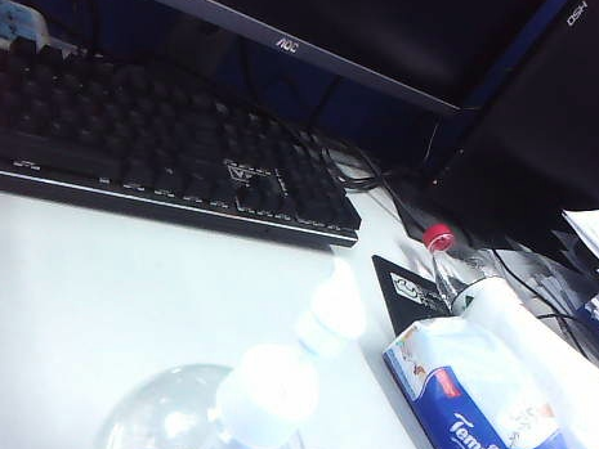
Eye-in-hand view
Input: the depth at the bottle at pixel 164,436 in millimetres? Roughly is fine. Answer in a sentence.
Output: The estimated depth of the bottle at pixel 164,436 from the camera is 207 millimeters.
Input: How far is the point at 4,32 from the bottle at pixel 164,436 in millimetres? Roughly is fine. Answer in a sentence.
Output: A straight line from the point at 4,32 to the bottle at pixel 164,436 would be 389 millimeters long.
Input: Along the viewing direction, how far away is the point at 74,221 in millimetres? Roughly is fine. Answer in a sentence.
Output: The distance between the lens and the point at 74,221 is 398 millimeters.
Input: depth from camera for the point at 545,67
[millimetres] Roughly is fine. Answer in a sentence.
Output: From where the picture was taken, the point at 545,67 is about 640 millimeters away.
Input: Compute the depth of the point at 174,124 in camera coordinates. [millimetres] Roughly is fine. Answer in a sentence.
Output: The z-distance from the camera to the point at 174,124 is 483 millimeters.
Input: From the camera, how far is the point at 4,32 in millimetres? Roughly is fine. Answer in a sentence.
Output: The z-distance from the camera to the point at 4,32 is 466 millimeters.
